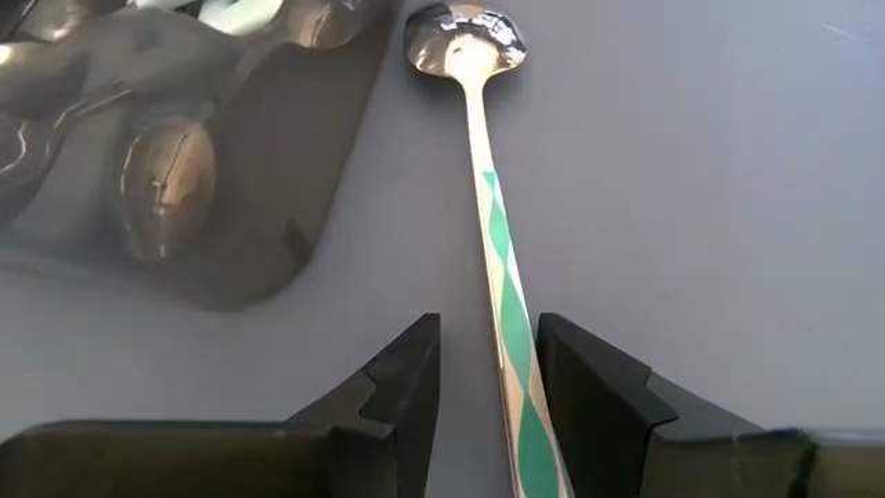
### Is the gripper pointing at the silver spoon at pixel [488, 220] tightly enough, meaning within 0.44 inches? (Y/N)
N

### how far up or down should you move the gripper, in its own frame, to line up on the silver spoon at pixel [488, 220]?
1.0 inches up

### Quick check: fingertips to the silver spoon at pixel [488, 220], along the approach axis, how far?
0.3 inches

